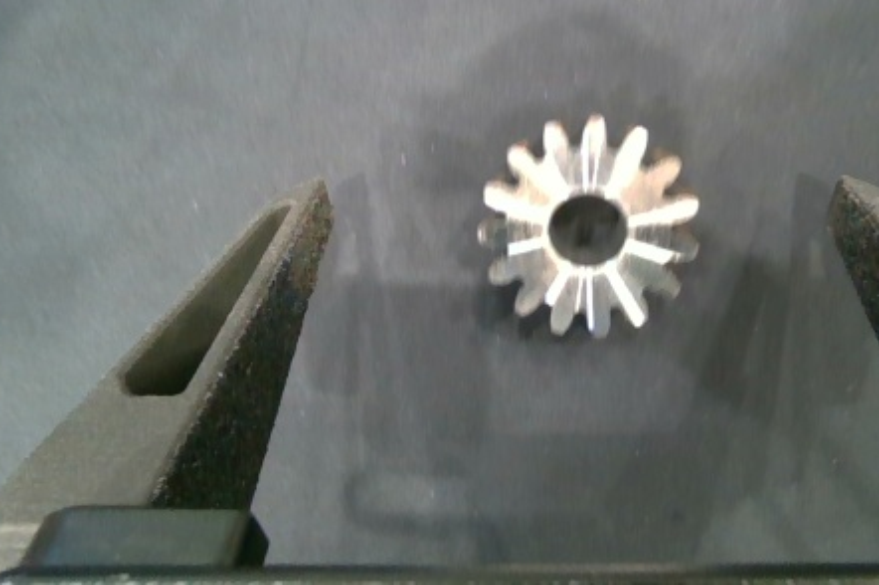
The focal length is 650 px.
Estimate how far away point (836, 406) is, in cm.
14.9
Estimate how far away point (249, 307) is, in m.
0.090
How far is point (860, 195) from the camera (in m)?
0.114
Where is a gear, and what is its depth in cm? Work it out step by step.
Location: (583, 235)
Endpoints: (588, 122), (588, 325)
Span in pixels = 325 − 122 = 203 px
Real span ≈ 4.0 cm
Distance = focal length × real span / span in pixels = 650 × 4.0 / 203 = 12.8 cm
